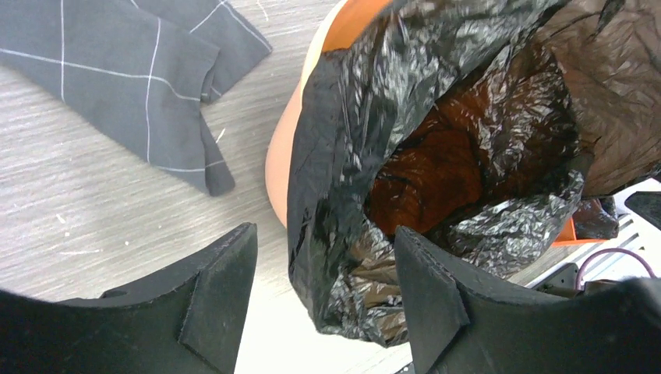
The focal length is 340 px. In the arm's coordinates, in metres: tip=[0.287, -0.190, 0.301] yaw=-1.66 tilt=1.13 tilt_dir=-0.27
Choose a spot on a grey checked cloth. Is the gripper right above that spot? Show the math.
Grey checked cloth: pixel (134, 58)
Spot straight below the gripper: (301, 235)
Error right in the image ~ -0.135 m
Error up in the image ~ 0.205 m
Image right, in the arm's axes = (cos(yaw), sin(yaw)) = (cos(-1.66), sin(-1.66)) = (-0.089, -0.996)
Image up, in the arm's axes = (-sin(yaw), cos(yaw)) = (0.996, -0.089)
Move = error right * image right + error up * image up = -0.135 * (-0.089, -0.996) + 0.205 * (0.996, -0.089) = (0.216, 0.116) m
Target = tip + move = (0.287, -0.190) + (0.216, 0.116) = (0.503, -0.074) m
Length of the move = sqrt(0.216**2 + 0.116**2) = 0.245 m
Lined up (within 0.02 m)? 0.245 >= 0.02, so no
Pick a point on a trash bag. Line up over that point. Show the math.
Trash bag: pixel (474, 174)
Spot straight below the gripper: (301, 235)
Error right in the image ~ 0.204 m
Error up in the image ~ 0.073 m
Image right, in the arm's axes = (cos(yaw), sin(yaw)) = (cos(-1.66), sin(-1.66)) = (-0.089, -0.996)
Image up, in the arm's axes = (-sin(yaw), cos(yaw)) = (0.996, -0.089)
Move = error right * image right + error up * image up = 0.204 * (-0.089, -0.996) + 0.073 * (0.996, -0.089) = (0.055, -0.210) m
Target = tip + move = (0.287, -0.190) + (0.055, -0.210) = (0.342, -0.400) m
Length of the move = sqrt(0.055**2 + (-0.210)**2) = 0.217 m
Lined up before the move (within 0.02 m)? 0.217 >= 0.02, so no
